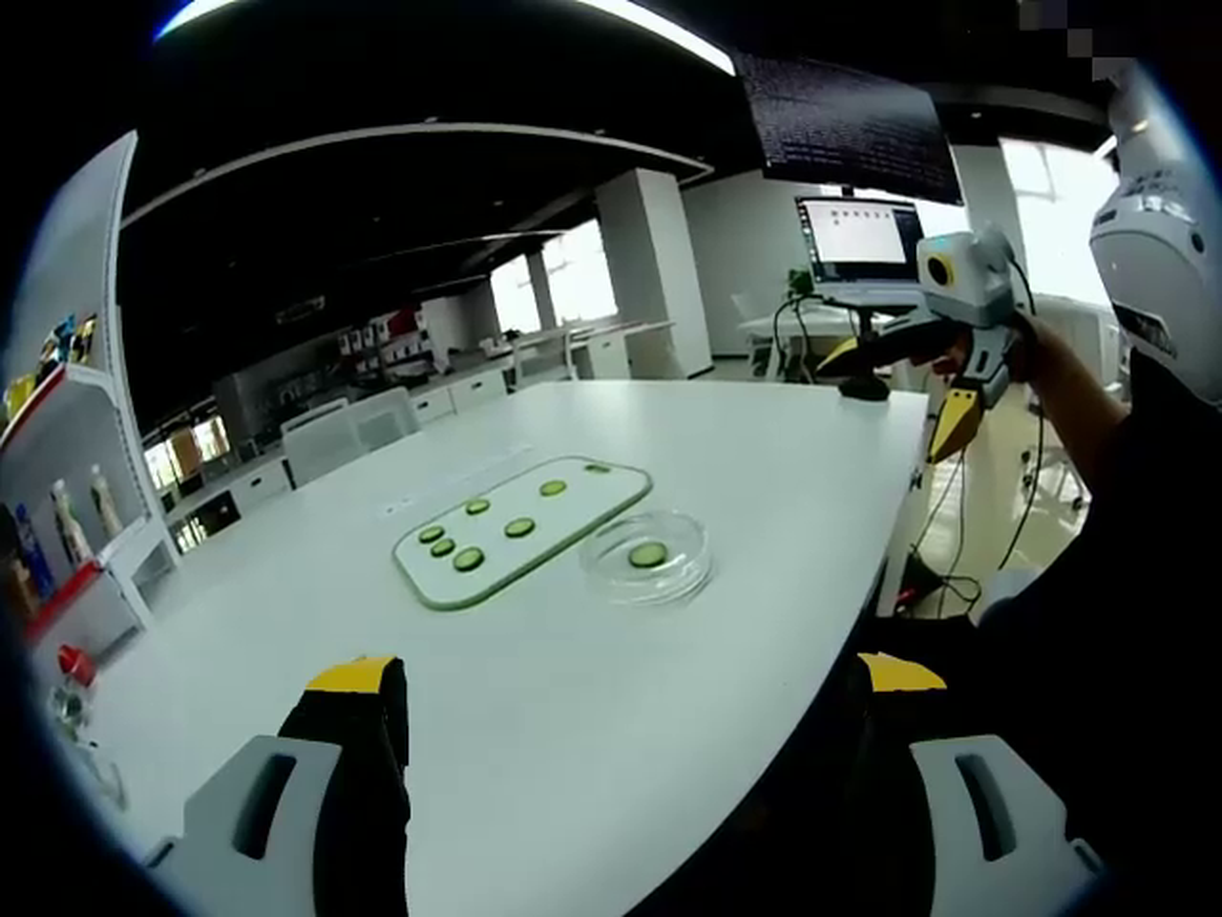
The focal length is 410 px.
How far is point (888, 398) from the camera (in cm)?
59.8
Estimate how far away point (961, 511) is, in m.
1.37
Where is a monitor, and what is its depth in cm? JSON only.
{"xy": [860, 239], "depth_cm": 72.3}
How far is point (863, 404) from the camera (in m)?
0.59
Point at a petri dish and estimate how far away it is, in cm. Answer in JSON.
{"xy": [646, 558], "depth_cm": 33.2}
